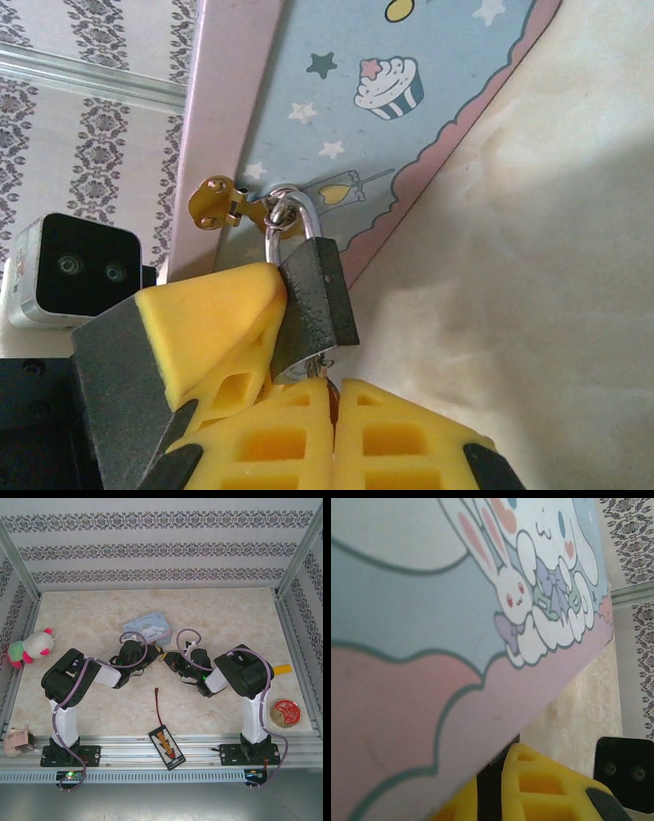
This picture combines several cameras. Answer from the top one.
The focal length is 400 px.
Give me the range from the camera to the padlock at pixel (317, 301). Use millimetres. 97mm
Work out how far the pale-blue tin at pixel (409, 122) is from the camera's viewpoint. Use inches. 4.2in
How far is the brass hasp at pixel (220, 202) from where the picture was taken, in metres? 0.116m
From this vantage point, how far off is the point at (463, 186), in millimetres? 114mm
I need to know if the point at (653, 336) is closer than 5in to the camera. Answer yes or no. yes
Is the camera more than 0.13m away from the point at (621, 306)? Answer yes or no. no
